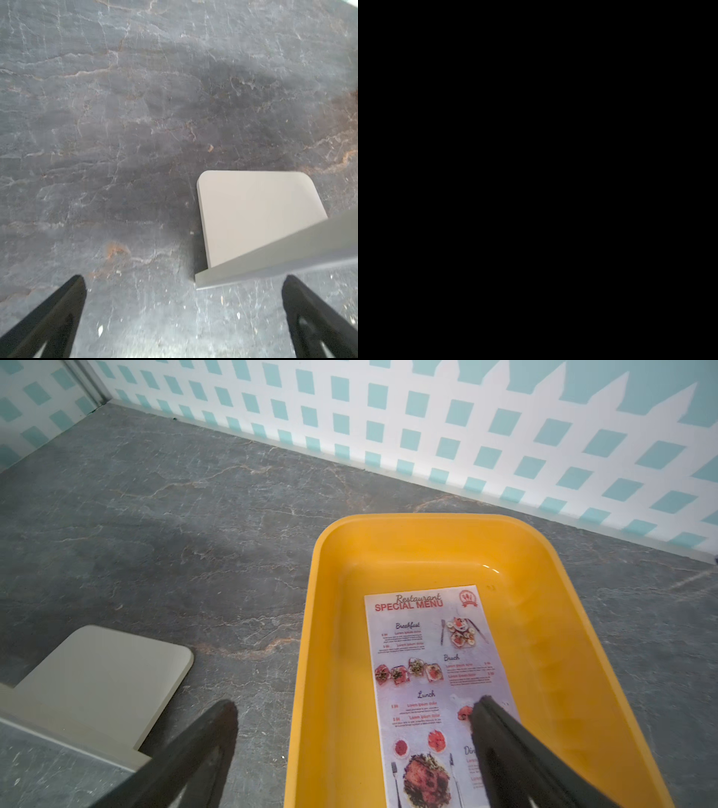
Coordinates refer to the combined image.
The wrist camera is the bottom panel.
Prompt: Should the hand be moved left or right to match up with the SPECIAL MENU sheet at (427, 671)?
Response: Confirmed: right.

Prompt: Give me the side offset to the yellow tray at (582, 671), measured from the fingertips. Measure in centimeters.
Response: 20.4 cm to the right, more or less.

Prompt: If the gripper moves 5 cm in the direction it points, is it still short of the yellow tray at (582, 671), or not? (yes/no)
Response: yes

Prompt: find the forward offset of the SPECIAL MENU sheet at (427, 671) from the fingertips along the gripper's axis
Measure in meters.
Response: 0.137 m.

